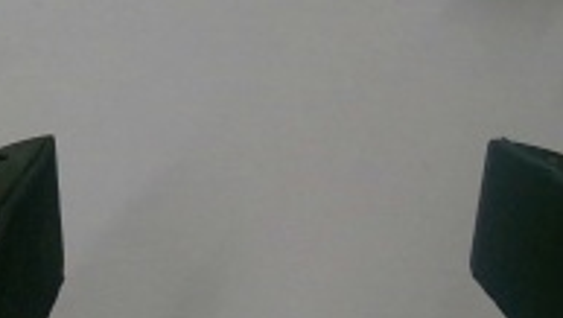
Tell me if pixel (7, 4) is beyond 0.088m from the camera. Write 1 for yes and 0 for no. 1
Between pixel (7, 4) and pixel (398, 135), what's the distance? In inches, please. 5.7in.
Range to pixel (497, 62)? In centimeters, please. 26.6cm.
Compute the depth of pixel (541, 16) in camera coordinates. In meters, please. 0.290m.
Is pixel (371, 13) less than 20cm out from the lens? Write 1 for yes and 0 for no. 0
